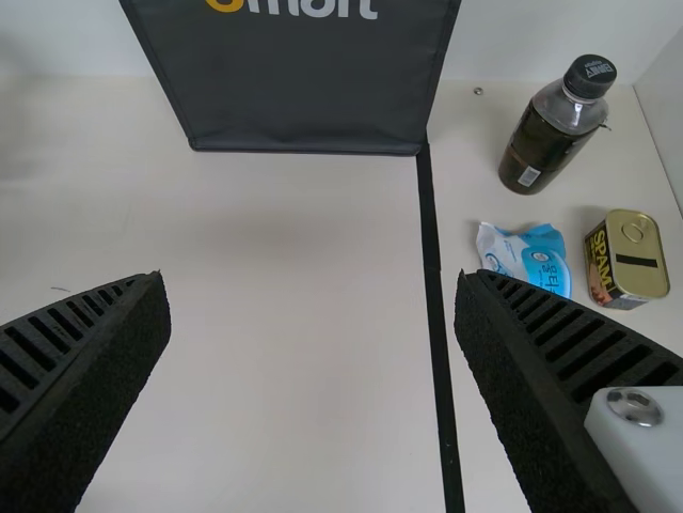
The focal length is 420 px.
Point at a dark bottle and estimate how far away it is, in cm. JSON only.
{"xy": [549, 129], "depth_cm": 41.6}
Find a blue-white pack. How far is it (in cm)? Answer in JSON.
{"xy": [529, 258], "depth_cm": 41.1}
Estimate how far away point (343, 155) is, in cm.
53.4
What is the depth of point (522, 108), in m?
0.573
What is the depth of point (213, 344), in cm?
43.2
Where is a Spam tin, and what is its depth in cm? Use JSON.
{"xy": [626, 260], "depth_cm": 42.8}
